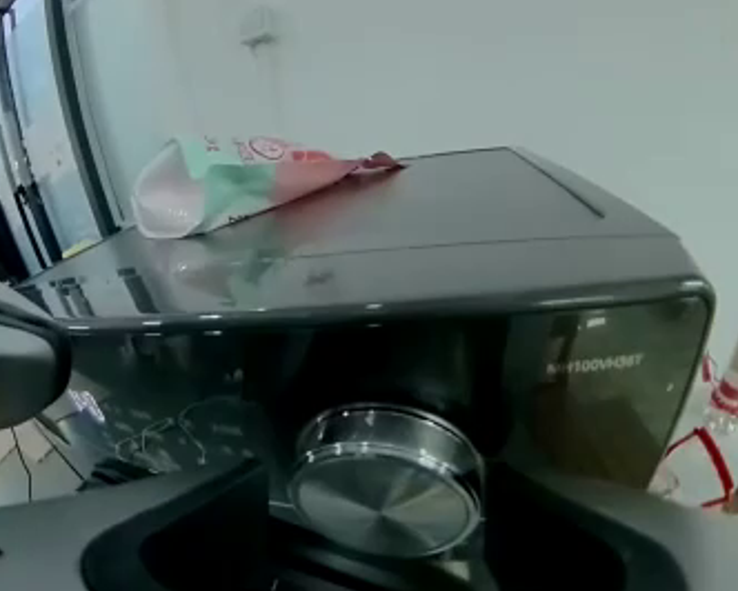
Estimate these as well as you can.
Query: Guess how far point (399, 587) is from the lens. (Unit: cm) Just the number.
Result: 17.0
Query: Let me know the depth of the silver round dial at (387, 483). (Unit: cm) Just the number.
Result: 8.5
Query: Let me know the depth of point (345, 407). (Unit: cm) Just the number.
Result: 11.0
Query: Which is nearest the camera out of point (665, 236) and point (343, 136)?
Result: point (665, 236)
